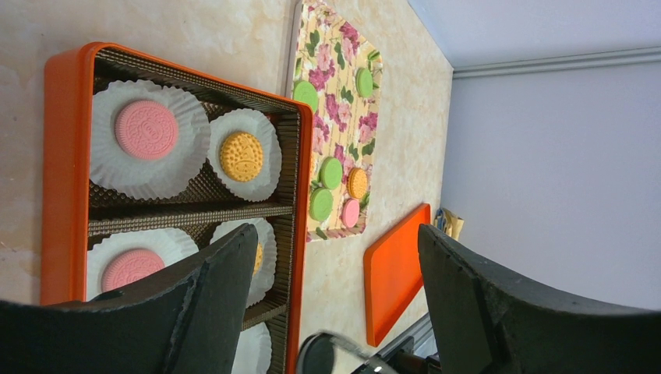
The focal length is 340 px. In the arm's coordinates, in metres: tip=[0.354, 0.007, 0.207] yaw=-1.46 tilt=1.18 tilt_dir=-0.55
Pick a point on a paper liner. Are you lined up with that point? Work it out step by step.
Paper liner: at (147, 179)
Going straight down, the gripper lands at: (143, 206)
Offset right in the image ≈ 0.010 m
Offset up in the image ≈ 0.018 m
Image right, in the arm's axes = (cos(yaw), sin(yaw)) = (cos(-1.46), sin(-1.46)) = (0.111, -0.994)
Image up, in the arm's axes = (-sin(yaw), cos(yaw)) = (0.994, 0.111)
Move = offset right × image right + offset up × image up = 0.010 × (0.111, -0.994) + 0.018 × (0.994, 0.111) = (0.019, -0.008) m
New position = tip + move = (0.354, 0.007) + (0.019, -0.008) = (0.373, -0.001) m
Length of the move = √(0.019² + (-0.008)²) = 0.021 m
Lined up (within 0.02 m)? 0.021 ≥ 0.02, so no
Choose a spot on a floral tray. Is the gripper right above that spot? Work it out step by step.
Floral tray: at (331, 51)
Going straight down, the gripper lands at: (143, 206)
Offset right in the image ≈ 0.256 m
Offset up in the image ≈ 0.186 m
Image right, in the arm's axes = (cos(yaw), sin(yaw)) = (cos(-1.46), sin(-1.46)) = (0.111, -0.994)
Image up, in the arm's axes = (-sin(yaw), cos(yaw)) = (0.994, 0.111)
Move = offset right × image right + offset up × image up = 0.256 × (0.111, -0.994) + 0.186 × (0.994, 0.111) = (0.213, -0.234) m
New position = tip + move = (0.354, 0.007) + (0.213, -0.234) = (0.567, -0.227) m
Length of the move = √(0.213² + (-0.234)²) = 0.316 m
Lined up (within 0.02 m)? 0.316 ≥ 0.02, so no
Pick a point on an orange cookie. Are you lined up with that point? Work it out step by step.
Orange cookie: at (356, 186)
Going straight down, the gripper lands at: (143, 206)
Offset right in the image ≈ 0.324 m
Offset up in the image ≈ 0.000 m
Image right, in the arm's axes = (cos(yaw), sin(yaw)) = (cos(-1.46), sin(-1.46)) = (0.111, -0.994)
Image up, in the arm's axes = (-sin(yaw), cos(yaw)) = (0.994, 0.111)
Move = offset right × image right + offset up × image up = 0.324 × (0.111, -0.994) + 0.000 × (0.994, 0.111) = (0.036, -0.322) m
New position = tip + move = (0.354, 0.007) + (0.036, -0.322) = (0.390, -0.315) m
Length of the move = √(0.036² + (-0.322)²) = 0.324 m
Lined up (within 0.02 m)? 0.324 ≥ 0.02, so no
